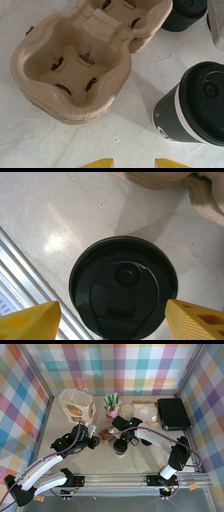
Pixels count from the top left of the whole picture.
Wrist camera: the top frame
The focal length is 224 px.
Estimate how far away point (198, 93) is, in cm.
21.0
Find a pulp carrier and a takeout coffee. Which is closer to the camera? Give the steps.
Pulp carrier: pixel (76, 71), depth ≈ 26.8 cm
Takeout coffee: pixel (213, 102), depth ≈ 21.1 cm
Depths: 21.1 < 26.8
Closer: takeout coffee
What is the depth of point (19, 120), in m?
0.27
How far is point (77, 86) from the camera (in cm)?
26.2
